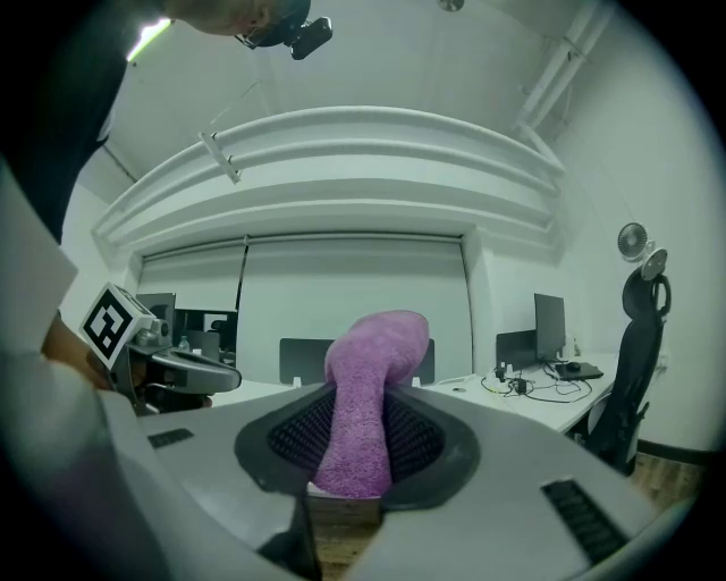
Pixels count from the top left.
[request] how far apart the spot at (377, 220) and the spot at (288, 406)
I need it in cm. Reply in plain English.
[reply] In the real scene, the spot at (377, 220) and the spot at (288, 406) are separated by 119.3 cm, point to point.
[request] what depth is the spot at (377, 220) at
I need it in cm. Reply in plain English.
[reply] Measured from the camera, the spot at (377, 220) is 111.0 cm away.
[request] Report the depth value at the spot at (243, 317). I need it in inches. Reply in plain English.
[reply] Along the camera's viewing axis, the spot at (243, 317) is 43.0 in out.
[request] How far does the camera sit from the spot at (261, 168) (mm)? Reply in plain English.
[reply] The spot at (261, 168) lies at roughly 1001 mm from the camera.
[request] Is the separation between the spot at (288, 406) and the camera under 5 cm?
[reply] no
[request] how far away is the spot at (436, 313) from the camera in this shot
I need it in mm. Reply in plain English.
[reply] The spot at (436, 313) lies at roughly 1135 mm from the camera.
